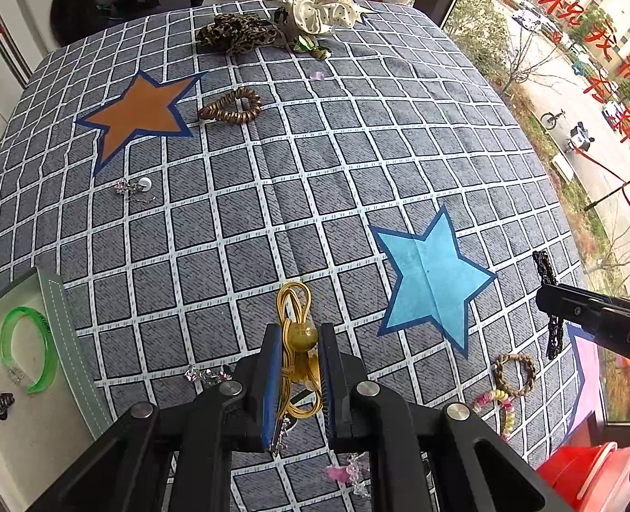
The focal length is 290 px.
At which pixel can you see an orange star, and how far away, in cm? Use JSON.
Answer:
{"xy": [140, 117], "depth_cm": 24.6}

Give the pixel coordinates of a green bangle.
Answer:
[31, 351]

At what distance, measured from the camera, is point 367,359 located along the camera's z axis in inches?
8.35

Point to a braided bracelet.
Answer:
[515, 374]

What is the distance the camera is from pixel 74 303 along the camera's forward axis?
184mm

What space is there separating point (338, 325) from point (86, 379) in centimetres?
20.6

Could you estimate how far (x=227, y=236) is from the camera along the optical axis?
0.734 ft

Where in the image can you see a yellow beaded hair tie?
(297, 336)

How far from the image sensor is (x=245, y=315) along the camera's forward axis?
0.682ft

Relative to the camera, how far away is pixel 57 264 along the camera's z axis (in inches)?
7.46

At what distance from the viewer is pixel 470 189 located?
278 millimetres

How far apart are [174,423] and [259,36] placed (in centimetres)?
34.4

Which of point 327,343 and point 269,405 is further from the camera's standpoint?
point 327,343

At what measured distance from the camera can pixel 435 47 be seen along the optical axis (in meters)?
0.378

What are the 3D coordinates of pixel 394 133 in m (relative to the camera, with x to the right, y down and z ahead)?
(0.087, -0.131, 0.286)

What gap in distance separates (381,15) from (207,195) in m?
0.466

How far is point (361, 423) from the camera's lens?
0.070 meters

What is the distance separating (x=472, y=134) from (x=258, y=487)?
0.435m

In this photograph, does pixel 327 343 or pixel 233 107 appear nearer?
pixel 327 343

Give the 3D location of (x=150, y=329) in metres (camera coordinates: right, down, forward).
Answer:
(-0.125, 0.056, 0.192)

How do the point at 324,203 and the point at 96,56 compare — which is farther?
the point at 96,56
